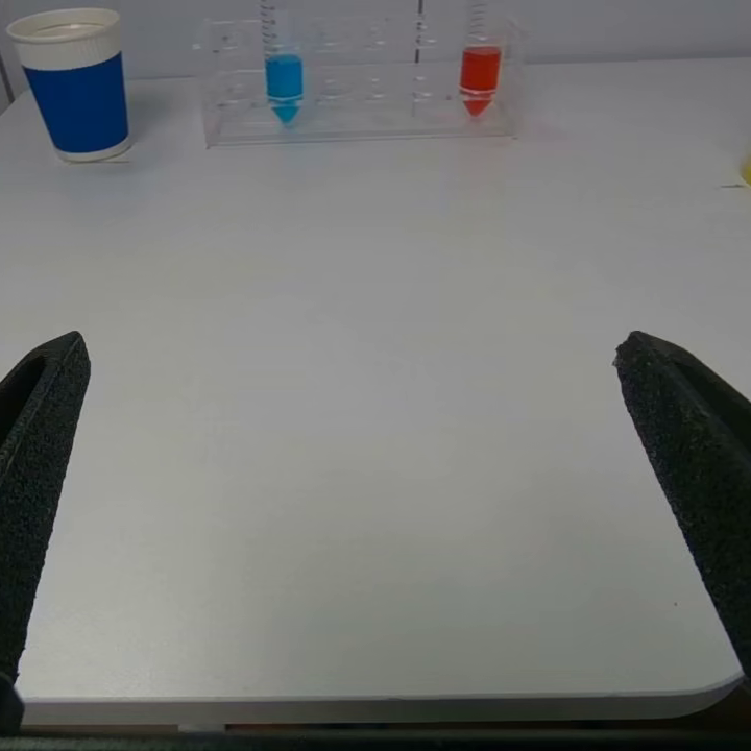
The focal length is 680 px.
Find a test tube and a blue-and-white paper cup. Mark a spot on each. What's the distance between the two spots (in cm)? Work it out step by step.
Test tube: at (285, 79), depth ≈ 50.9 cm
Blue-and-white paper cup: at (67, 40), depth ≈ 45.7 cm
Gap across the image ≈ 14.8 cm
Depth gap = 50.9 - 45.7 = 5.2 cm
Total distance = √(gap across the image² + depth gap²) = √(14.8² + 5.2²) = 15.7 cm
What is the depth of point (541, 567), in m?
0.240
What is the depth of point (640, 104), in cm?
57.1
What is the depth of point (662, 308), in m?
0.351
